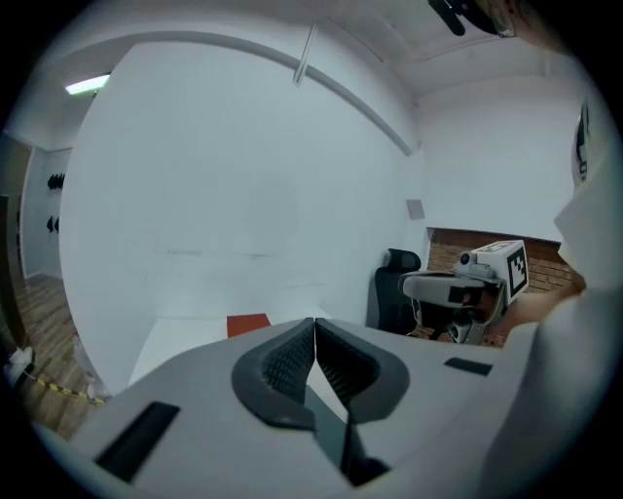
What distance is the spot at pixel column 287, row 268 from the camera at? Answer in cm. A rough figure will do. Don't use digits. Answer: Sixty-seven centimetres.
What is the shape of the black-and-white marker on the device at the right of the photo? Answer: The marker is square.
I'm wondering how far the spot at column 247, row 323 is from the spot at pixel column 332, row 145. Answer in cm. A rough figure will do. Don't use digits. Answer: Ninety-four centimetres.
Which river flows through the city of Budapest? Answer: The Danube flows through Budapest.
Which is nearer in depth, the spot at column 247, row 323 or the spot at pixel column 392, row 341? Answer: The spot at pixel column 392, row 341.
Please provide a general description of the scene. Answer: The photo is a wide-angle view from a gripper, whose dark, textured fingers are visible at the bottom centre. A large plain white wall or panel dominates the background, with a reddish flat item on a white surface in front of it. A black chair and another device bearing a black-and-white marker appear on the right, while a wooden-looking floor is visible on the left.
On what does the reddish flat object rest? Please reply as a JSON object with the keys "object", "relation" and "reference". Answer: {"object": "reddish flat object", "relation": "on", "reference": "white surface"}
